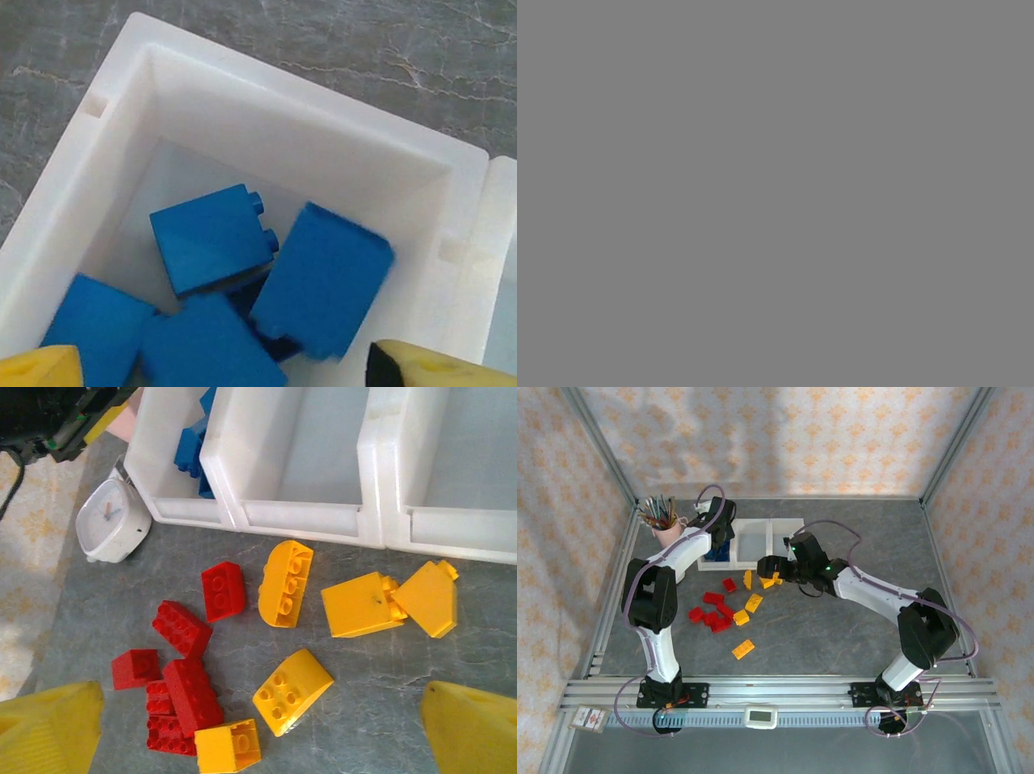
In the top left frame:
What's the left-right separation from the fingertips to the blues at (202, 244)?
Left by 0.7 centimeters.
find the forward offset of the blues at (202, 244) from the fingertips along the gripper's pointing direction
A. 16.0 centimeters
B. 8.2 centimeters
B.
